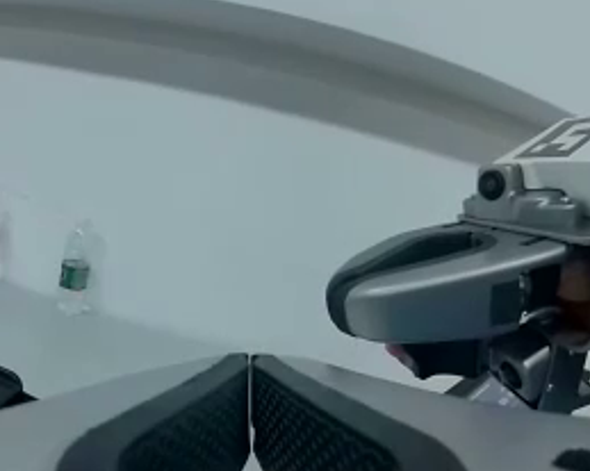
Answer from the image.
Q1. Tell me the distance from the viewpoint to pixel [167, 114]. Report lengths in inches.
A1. 27.7 inches

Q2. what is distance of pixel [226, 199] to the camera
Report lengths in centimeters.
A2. 75.0 centimeters

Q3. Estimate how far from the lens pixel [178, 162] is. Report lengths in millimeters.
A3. 723 millimeters

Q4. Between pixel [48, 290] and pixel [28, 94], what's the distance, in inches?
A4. 19.5 inches

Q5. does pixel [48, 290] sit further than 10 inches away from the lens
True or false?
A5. True

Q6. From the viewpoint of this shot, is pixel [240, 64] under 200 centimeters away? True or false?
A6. True

